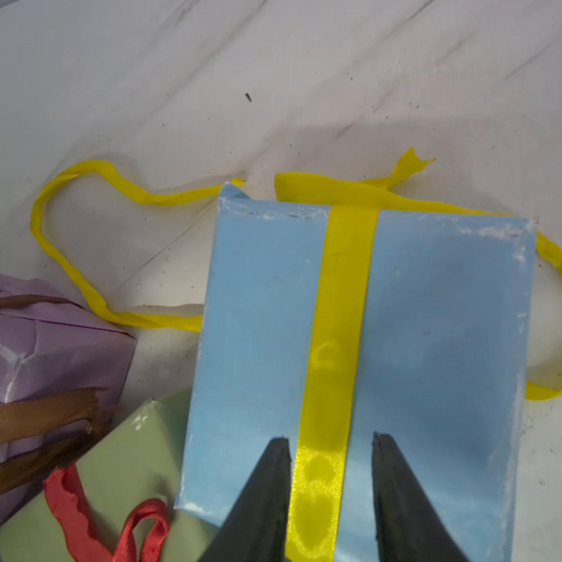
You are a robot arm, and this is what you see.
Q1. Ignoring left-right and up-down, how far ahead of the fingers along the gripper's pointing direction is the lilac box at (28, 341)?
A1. about 0.080 m

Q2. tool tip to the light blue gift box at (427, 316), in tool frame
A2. 0.035 m to the right, 0.025 m up and 0.032 m forward

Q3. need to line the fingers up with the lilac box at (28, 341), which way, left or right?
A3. left

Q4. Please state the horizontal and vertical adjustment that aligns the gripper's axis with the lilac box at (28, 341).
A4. 0.170 m to the left and 0.023 m down

